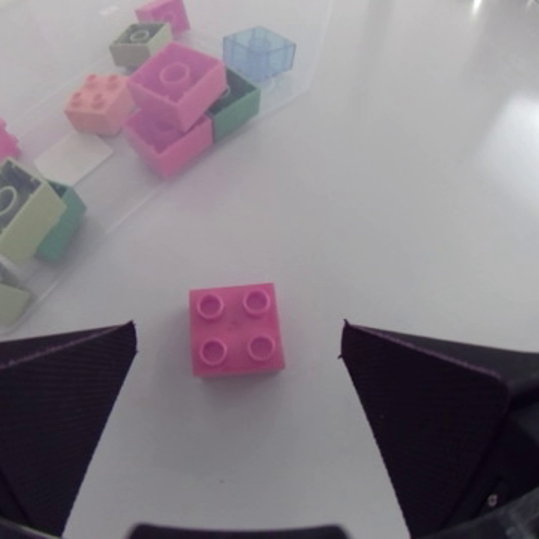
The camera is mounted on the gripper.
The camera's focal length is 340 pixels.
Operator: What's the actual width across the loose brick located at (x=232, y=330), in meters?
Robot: 0.031 meters
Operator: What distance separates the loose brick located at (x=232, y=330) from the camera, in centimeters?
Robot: 11.4 centimeters
